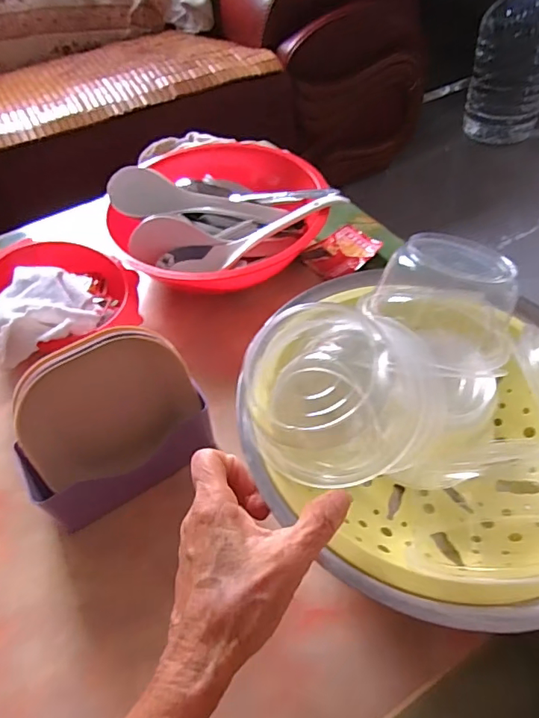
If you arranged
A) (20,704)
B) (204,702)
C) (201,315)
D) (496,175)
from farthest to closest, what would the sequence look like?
(496,175) > (201,315) > (20,704) > (204,702)

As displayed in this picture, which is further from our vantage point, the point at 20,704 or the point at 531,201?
the point at 531,201

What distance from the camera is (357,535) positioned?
0.341m

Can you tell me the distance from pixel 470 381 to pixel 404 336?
65 millimetres

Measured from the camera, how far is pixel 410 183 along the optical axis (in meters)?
1.816

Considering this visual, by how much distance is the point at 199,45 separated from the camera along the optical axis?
1.245 metres

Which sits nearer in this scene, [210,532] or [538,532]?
[210,532]

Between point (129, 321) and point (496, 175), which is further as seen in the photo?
point (496, 175)

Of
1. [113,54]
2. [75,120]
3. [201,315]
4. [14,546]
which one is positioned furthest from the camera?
[113,54]

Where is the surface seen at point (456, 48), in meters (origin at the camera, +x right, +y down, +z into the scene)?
(0.703, -1.170, 1.885)

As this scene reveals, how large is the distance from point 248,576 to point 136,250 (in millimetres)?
376

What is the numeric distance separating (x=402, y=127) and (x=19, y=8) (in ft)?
3.543

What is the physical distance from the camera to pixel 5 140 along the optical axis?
1022 mm

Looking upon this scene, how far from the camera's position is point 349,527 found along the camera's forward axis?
352mm

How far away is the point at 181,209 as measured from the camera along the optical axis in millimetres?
577

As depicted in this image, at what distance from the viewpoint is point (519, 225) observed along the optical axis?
6.027 feet

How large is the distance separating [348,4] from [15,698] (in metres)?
1.465

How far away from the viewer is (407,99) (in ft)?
4.775

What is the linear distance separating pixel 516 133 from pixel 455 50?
0.492 meters

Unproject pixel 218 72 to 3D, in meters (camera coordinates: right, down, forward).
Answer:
(-0.115, -0.647, 1.129)

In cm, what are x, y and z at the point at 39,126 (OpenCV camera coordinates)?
(-47.6, -48.3, 104.0)

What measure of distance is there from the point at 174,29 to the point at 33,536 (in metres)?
1.458

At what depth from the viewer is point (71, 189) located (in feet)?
3.562
